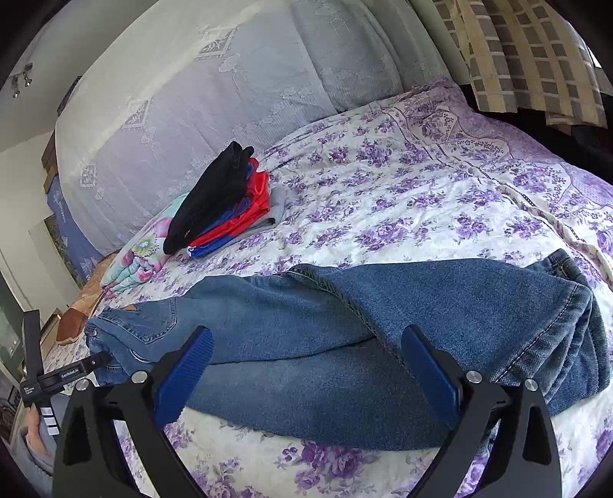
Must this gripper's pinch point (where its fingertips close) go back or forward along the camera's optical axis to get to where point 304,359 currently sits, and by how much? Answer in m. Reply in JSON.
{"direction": "forward", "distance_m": 0.052}

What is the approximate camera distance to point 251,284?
278mm

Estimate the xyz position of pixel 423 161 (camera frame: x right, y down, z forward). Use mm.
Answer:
(264, -231, 460)

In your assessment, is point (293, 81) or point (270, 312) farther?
point (293, 81)

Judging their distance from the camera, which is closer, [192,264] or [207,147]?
[192,264]

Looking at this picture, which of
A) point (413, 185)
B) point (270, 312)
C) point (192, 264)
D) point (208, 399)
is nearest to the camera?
point (208, 399)

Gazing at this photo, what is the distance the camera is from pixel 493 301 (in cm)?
11.0

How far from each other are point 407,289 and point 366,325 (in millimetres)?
42

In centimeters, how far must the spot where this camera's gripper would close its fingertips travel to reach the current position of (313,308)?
8.6

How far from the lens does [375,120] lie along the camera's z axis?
56.1 centimetres

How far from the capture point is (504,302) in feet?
0.340

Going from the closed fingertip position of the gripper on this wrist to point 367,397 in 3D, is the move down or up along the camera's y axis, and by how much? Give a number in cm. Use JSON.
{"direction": "down", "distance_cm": 5.1}

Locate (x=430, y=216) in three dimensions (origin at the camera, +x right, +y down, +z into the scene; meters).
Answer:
(0.163, -0.061, 0.280)

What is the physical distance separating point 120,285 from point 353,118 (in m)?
0.953

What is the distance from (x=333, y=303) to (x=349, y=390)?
8.4 centimetres

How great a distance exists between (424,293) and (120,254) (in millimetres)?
1033

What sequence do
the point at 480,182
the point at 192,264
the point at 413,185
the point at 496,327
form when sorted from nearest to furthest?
the point at 496,327
the point at 480,182
the point at 413,185
the point at 192,264

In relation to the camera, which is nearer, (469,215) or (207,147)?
(469,215)

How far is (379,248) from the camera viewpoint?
275 mm

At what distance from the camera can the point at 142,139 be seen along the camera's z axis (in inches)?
28.35

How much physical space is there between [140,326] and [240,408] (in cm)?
21.8

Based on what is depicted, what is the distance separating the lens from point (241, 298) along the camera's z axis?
0.895 ft

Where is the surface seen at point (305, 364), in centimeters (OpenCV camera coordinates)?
(-0.2, 8.1, 17.4)

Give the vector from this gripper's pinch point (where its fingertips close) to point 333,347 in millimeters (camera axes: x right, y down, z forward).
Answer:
(19, 31, 47)

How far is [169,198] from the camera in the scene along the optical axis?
87.5cm

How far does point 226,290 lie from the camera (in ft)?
0.963

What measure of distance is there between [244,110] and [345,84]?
1.140ft
